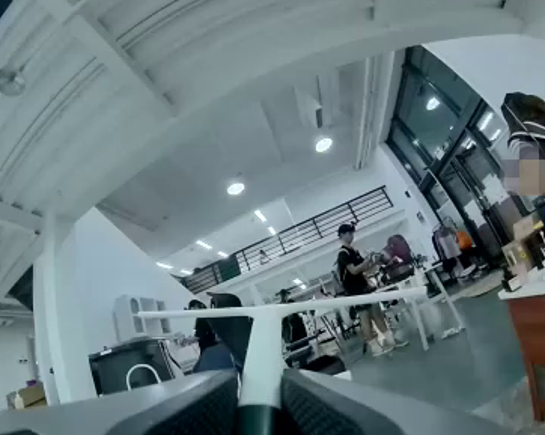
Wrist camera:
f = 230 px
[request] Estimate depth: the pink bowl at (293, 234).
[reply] I don't see any pink bowl in this image.
[request] Locate the white T-shaped plastic squeegee and estimate the distance from the camera (m).
[reply] (262, 334), 0.11 metres
[request] Please report the distance between the lens and point (219, 109).
[reply] Around 1.67 metres
